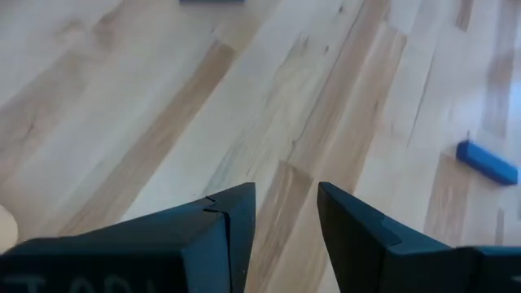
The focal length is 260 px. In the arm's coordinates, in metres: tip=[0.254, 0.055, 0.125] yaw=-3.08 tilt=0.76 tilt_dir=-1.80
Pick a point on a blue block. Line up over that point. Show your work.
Blue block: pixel (480, 159)
Where the gripper would land: (234, 225)
Offset right in the image ≈ 0.290 m
Offset up in the image ≈ 0.081 m
Image right, in the arm's axes = (cos(yaw), sin(yaw)) = (cos(-3.08), sin(-3.08)) = (-0.998, -0.062)
Image up, in the arm's axes = (-sin(yaw), cos(yaw)) = (0.062, -0.998)
Move = offset right · image right + offset up · image up = 0.290 · (-0.998, -0.062) + 0.081 · (0.062, -0.998) = (-0.284, -0.099) m
New position = tip + move = (0.254, 0.055) + (-0.284, -0.099) = (-0.030, -0.044) m
Distance to move = √((-0.284)² + (-0.099)²) = 0.301 m
Lined up before moving (within 0.02 m)? 0.301 ≥ 0.02, so no
